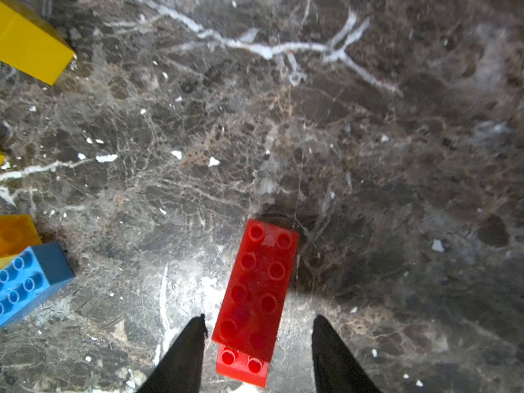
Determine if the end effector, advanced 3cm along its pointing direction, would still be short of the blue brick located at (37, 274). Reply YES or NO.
YES

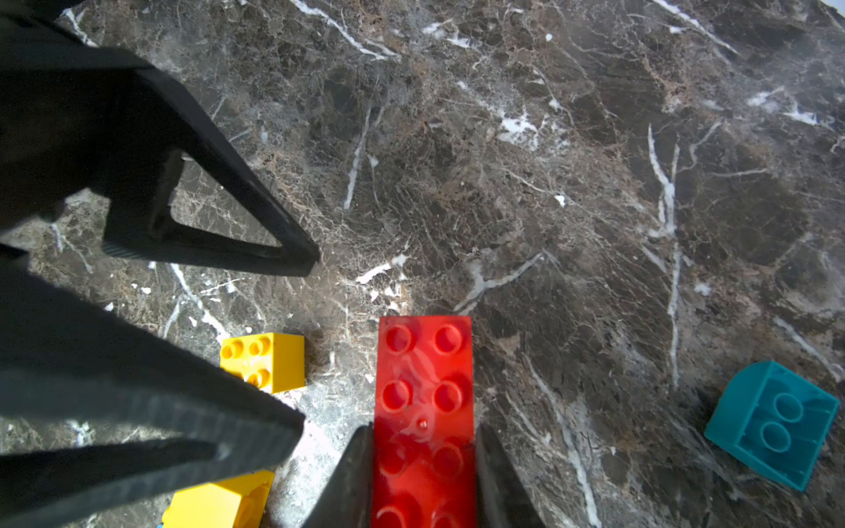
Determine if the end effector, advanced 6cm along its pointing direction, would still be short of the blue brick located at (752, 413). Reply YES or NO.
NO

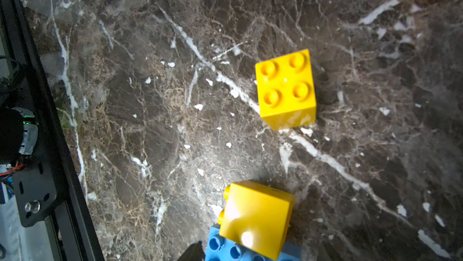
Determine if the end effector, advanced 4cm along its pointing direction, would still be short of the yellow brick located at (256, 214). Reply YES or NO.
NO

